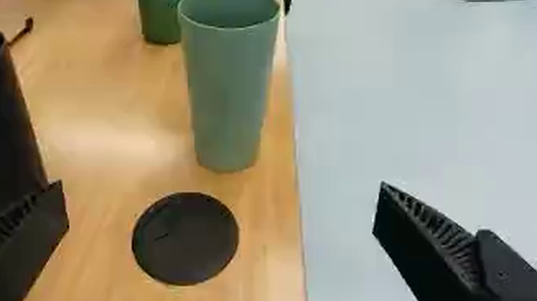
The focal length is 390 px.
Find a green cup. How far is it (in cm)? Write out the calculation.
Position in the image: (228, 83)
Edges: (188, 78), (269, 78)
Size in the image = 269 − 188 = 81 px
True size ≈ 7.0 cm
Distance from the camera = focal length × true size / size in the image = 390 × 7.0 / 81 = 33.7 cm
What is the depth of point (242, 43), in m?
0.31
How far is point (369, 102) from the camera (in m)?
1.63
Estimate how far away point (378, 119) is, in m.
1.55
